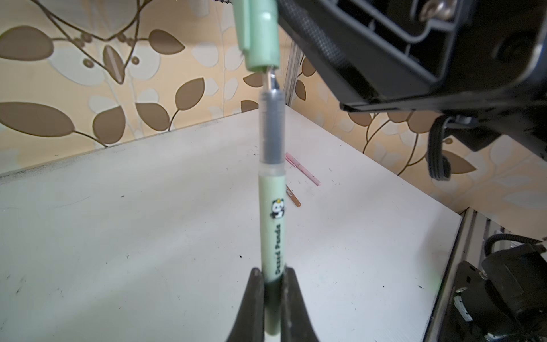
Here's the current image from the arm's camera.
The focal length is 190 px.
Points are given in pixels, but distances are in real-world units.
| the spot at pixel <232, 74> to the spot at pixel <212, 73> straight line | 7.4 cm. |
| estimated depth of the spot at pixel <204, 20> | 51.3 cm. |
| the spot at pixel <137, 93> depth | 50.0 cm. |
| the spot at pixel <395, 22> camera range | 7.3 cm. |
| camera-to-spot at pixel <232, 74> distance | 65.1 cm. |
